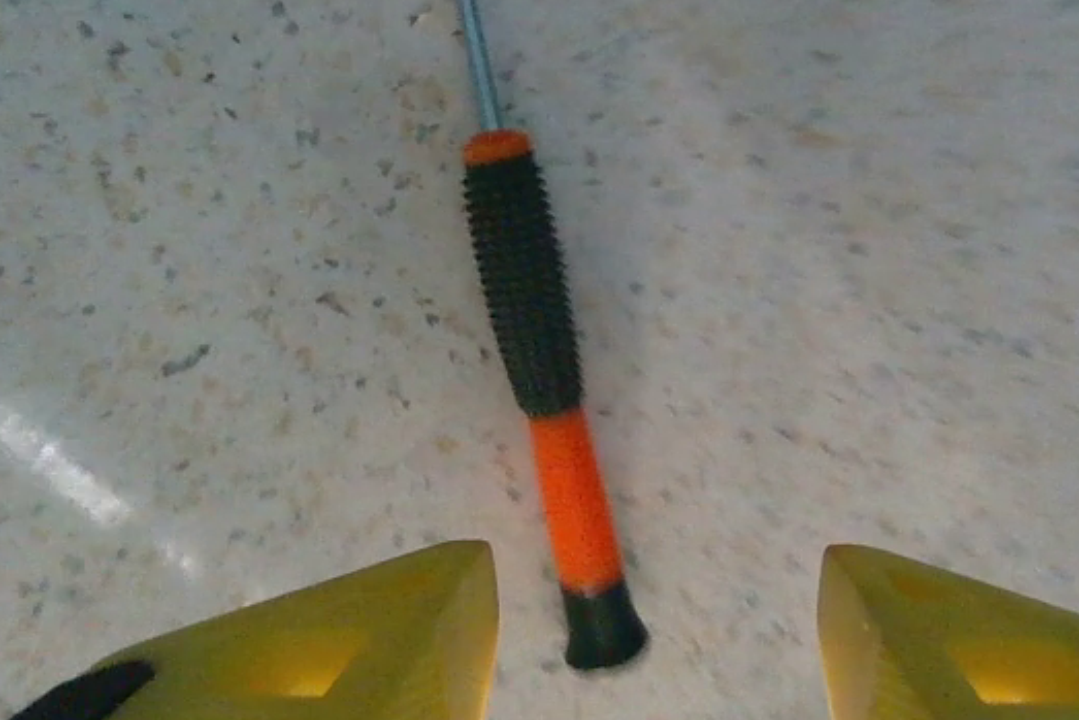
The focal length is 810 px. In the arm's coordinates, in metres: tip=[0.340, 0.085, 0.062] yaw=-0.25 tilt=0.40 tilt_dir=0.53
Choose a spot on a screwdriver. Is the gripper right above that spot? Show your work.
Screwdriver: at (514, 242)
Where the gripper would land: (580, 446)
Offset right in the image ≈ -0.010 m
Offset up in the image ≈ 0.036 m
Image right, in the arm's axes = (cos(yaw), sin(yaw)) = (cos(-0.25), sin(-0.25)) = (0.969, -0.247)
Image up, in the arm's axes = (-sin(yaw), cos(yaw)) = (0.247, 0.969)
Move = offset right * image right + offset up * image up = -0.010 * (0.969, -0.247) + 0.036 * (0.247, 0.969) = (-0.001, 0.037) m
Target = tip + move = (0.340, 0.085) + (-0.001, 0.037) = (0.339, 0.122) m
Distance to move = sqrt((-0.001)^2 + 0.037^2) = 0.037 m
Lined up (within 0.02 m)? 0.037 >= 0.02, so no
